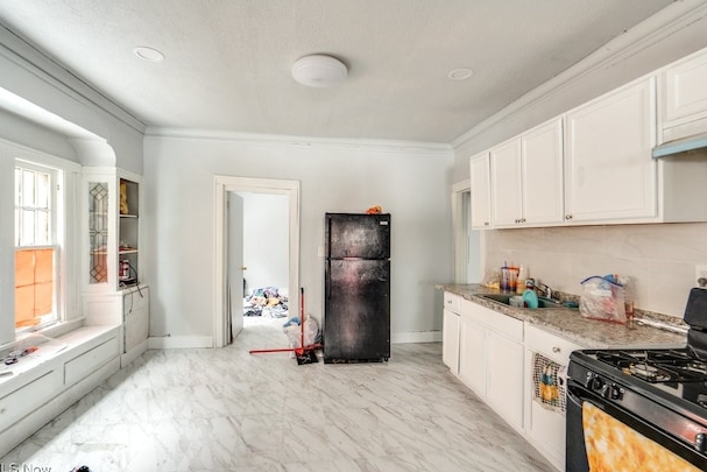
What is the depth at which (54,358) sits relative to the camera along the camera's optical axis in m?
2.33

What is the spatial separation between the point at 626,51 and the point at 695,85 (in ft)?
2.61

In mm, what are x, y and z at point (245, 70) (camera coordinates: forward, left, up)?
(2329, 786, 1207)

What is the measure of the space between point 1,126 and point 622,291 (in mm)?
4174

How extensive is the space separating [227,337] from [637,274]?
3.95 metres

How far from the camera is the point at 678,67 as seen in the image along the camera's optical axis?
4.50 feet

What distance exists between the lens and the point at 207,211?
12.5ft

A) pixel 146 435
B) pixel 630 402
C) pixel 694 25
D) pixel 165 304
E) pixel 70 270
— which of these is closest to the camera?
pixel 630 402

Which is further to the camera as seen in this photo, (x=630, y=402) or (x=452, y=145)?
(x=452, y=145)

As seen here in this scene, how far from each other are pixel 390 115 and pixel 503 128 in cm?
111

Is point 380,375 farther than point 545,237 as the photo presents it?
Yes

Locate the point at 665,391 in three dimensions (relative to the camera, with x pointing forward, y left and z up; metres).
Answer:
(1.05, -1.04, -0.51)

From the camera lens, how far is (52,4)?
168 cm

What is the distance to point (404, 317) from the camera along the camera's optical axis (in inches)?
163

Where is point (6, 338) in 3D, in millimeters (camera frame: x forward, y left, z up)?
(2291, 2437, -719)

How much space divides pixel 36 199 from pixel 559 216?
4022mm

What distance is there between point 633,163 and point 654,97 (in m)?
0.31

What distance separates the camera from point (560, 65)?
7.27 feet

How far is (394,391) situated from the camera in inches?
112

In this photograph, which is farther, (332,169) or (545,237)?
(332,169)

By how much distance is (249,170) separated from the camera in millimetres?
3888

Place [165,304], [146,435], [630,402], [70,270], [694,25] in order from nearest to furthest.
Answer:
[630,402] < [694,25] < [146,435] < [70,270] < [165,304]

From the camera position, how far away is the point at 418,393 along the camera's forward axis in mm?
2784
